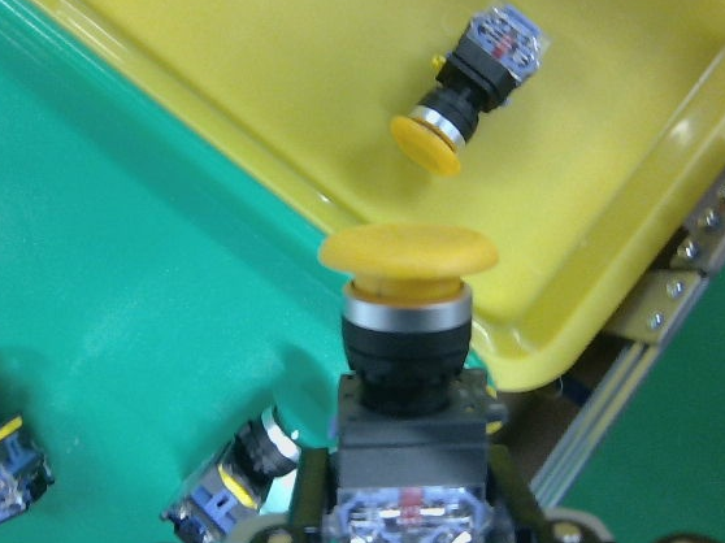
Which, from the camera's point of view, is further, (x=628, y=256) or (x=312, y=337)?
(x=312, y=337)

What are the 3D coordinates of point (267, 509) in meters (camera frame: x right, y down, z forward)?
(-0.047, 0.116, 0.296)

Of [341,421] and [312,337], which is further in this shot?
[312,337]

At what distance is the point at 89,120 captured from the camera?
28.5cm

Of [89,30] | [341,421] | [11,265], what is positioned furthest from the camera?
[11,265]

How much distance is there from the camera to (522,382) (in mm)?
274

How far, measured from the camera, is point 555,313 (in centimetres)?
28.2

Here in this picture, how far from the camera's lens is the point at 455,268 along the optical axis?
0.408 ft

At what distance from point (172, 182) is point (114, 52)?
0.203 feet

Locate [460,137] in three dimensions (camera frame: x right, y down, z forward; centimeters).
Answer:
(4.3, -5.9, 26.7)

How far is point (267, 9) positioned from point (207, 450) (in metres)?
0.217

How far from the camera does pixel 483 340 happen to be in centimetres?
28.3

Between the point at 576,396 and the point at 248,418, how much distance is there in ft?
0.513

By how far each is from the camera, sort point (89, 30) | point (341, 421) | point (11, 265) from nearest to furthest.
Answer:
point (341, 421) < point (89, 30) < point (11, 265)

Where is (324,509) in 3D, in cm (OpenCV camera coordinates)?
(-0.8, 5.0, 12.8)

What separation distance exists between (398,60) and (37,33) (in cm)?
16.1

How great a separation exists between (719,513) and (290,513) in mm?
197

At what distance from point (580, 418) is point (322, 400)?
0.119 metres

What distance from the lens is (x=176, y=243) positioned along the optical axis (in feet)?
0.953

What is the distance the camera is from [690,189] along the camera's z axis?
26.9 centimetres

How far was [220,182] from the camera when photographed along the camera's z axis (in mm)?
263

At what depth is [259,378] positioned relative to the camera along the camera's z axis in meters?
0.296
